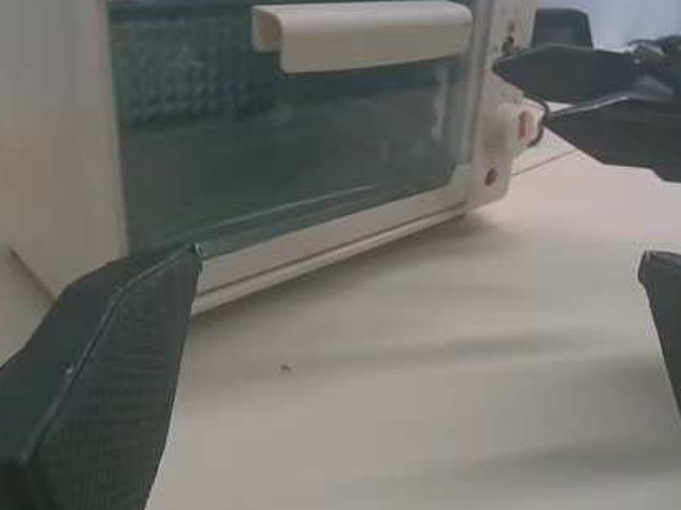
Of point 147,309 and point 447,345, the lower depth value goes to point 147,309.
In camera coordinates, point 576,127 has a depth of 0.294 m.
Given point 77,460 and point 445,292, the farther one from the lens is point 445,292.
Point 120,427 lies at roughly 0.073 m from the camera.
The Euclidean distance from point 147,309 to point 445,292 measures 0.327 m.
